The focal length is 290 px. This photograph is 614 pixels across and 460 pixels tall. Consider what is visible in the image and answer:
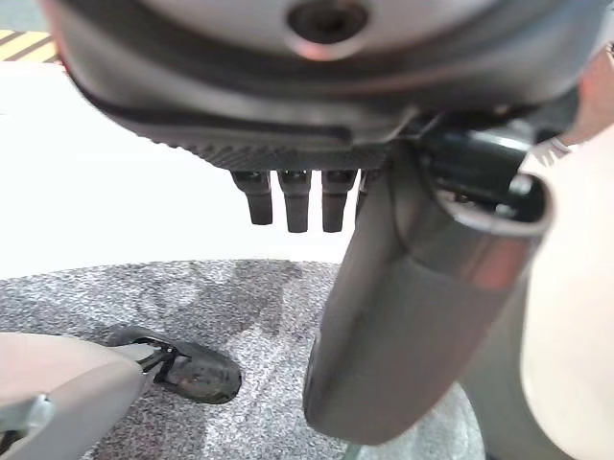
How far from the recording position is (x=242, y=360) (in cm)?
44.0

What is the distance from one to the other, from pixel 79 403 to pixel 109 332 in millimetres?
238

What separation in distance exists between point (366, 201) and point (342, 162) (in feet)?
0.079

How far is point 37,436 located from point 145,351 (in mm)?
193

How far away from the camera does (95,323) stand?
0.404 metres

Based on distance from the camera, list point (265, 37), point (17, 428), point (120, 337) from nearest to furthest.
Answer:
point (265, 37)
point (17, 428)
point (120, 337)

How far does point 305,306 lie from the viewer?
0.487 meters

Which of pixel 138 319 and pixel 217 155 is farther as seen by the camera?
pixel 138 319

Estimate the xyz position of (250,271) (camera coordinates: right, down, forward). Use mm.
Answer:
(-116, 49, 477)

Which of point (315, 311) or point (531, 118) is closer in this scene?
point (531, 118)

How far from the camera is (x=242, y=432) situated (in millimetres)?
415

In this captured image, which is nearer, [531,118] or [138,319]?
[531,118]

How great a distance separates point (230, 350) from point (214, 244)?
16.8cm

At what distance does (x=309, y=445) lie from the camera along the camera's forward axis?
0.433 meters

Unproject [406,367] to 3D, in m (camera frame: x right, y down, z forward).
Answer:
(0.019, 0.028, 0.065)

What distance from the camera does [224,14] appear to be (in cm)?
3.9

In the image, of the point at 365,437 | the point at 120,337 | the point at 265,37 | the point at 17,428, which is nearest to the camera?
the point at 265,37

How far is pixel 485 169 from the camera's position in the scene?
4.9cm

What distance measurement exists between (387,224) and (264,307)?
441 mm

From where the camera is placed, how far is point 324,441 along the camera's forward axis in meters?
0.439

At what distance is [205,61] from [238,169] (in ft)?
0.166

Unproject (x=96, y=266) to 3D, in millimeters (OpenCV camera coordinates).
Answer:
(-327, 36, 421)

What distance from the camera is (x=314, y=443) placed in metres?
0.435
